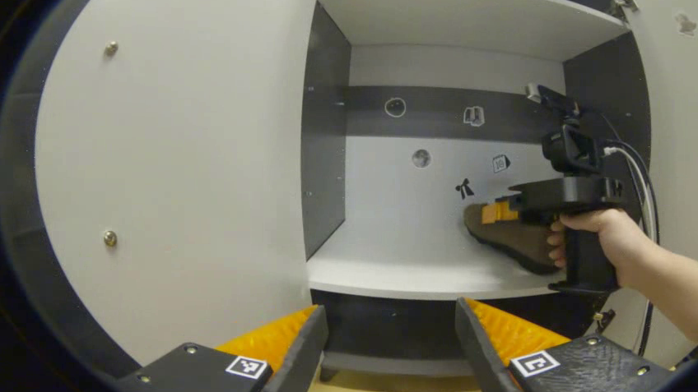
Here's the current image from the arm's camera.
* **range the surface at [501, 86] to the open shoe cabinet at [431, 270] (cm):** 39.1
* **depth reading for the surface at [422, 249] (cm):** 38.7
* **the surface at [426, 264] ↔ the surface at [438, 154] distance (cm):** 23.2
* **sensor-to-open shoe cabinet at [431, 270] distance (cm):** 31.6
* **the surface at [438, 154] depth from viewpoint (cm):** 45.1
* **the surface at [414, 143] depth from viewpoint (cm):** 45.9
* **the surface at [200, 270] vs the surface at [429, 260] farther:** surface at [429, 260]
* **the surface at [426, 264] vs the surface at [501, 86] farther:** surface at [501, 86]
